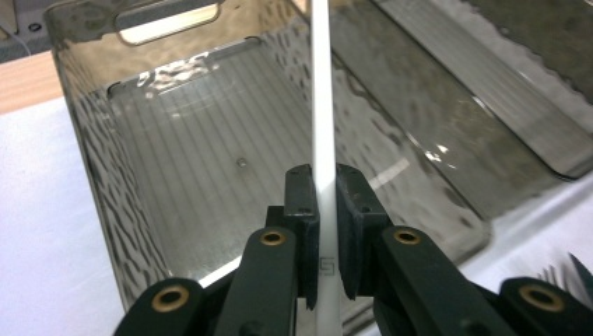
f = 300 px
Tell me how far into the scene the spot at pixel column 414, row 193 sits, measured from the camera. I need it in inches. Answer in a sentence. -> From where the picture was taken, the spot at pixel column 414, row 193 is about 7.0 inches away.
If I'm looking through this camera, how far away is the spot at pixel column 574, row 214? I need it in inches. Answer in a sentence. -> The z-distance from the camera to the spot at pixel column 574, row 214 is 8.9 inches.
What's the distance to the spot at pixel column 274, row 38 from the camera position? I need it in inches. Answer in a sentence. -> The distance between the lens and the spot at pixel column 274, row 38 is 10.7 inches.
